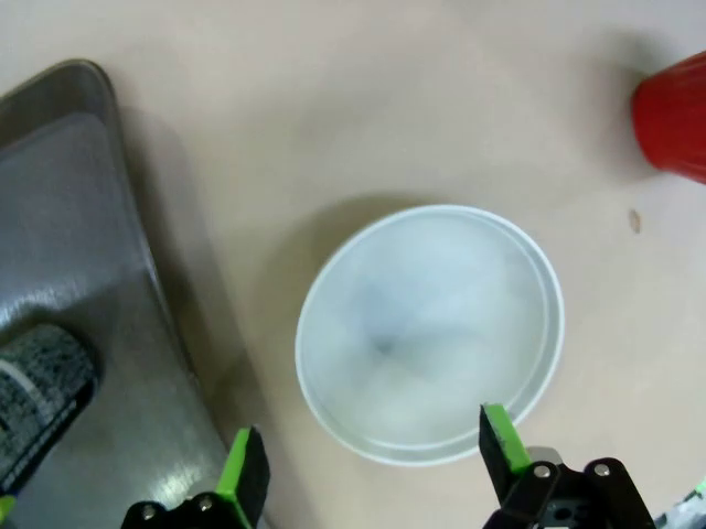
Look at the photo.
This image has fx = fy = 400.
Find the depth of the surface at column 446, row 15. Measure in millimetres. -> 174 mm
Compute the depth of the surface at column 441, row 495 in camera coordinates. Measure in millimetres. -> 241 mm
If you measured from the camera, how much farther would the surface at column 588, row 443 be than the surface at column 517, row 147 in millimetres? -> 55 mm
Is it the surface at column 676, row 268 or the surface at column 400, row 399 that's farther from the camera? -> the surface at column 676, row 268
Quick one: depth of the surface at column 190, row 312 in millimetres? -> 179 mm
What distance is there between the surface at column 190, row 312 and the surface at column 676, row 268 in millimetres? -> 346 mm
